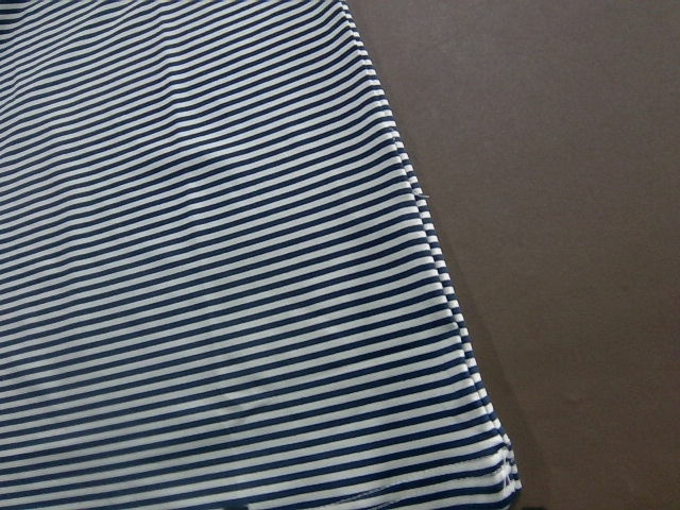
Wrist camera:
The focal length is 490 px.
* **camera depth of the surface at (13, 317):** 28.1 centimeters
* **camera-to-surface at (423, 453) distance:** 20.8 centimeters
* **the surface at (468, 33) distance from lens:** 25.0 centimeters
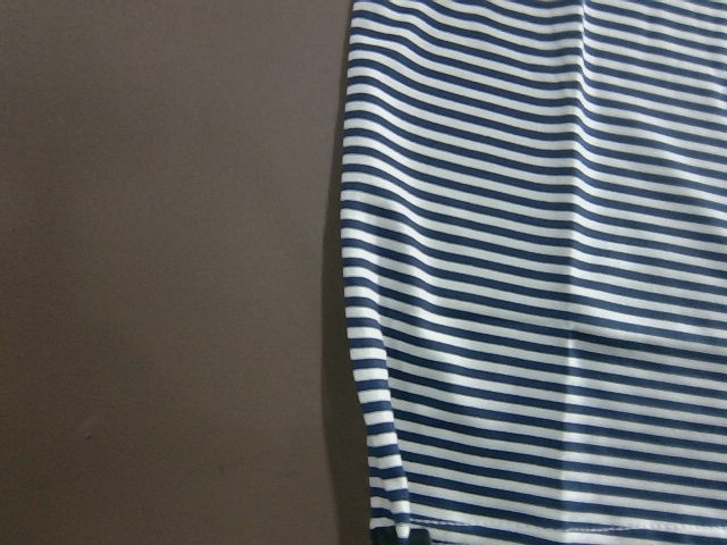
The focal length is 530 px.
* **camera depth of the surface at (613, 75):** 21.1 centimeters
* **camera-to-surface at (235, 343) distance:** 17.5 centimeters
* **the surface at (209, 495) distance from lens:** 16.9 centimeters
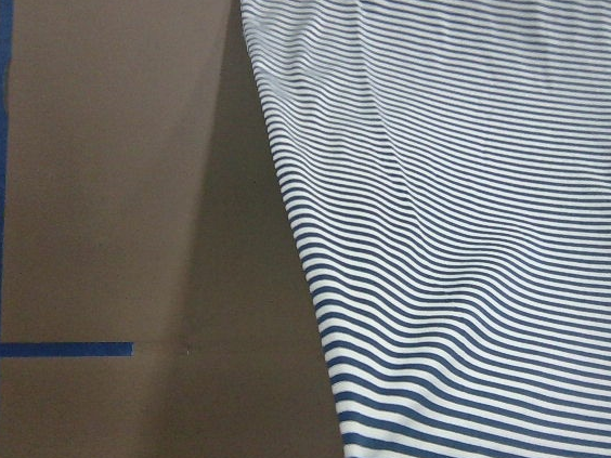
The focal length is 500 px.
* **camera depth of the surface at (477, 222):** 33.2 centimeters
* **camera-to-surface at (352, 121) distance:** 33.9 centimeters
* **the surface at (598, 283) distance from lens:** 32.4 centimeters
